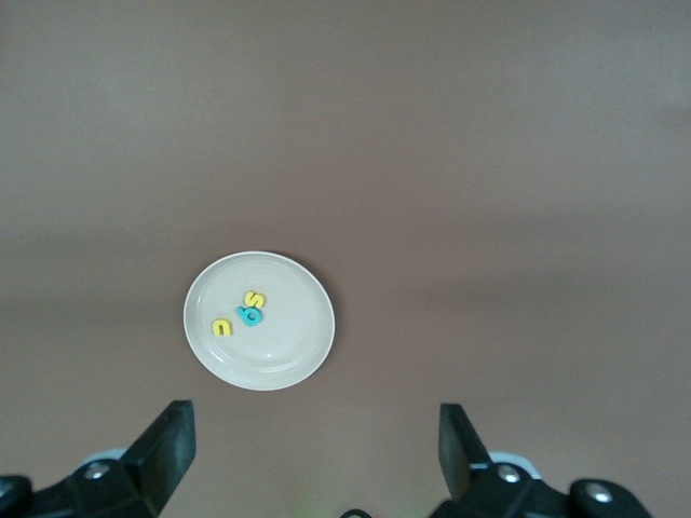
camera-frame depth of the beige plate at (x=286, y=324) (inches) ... 22.3
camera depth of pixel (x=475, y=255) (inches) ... 21.4
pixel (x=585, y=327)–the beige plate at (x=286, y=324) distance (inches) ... 16.1
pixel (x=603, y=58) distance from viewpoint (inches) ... 18.9
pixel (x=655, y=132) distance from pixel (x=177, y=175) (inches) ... 23.1
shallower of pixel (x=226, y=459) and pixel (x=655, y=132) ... pixel (x=655, y=132)
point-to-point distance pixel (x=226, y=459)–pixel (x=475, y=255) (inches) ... 18.8
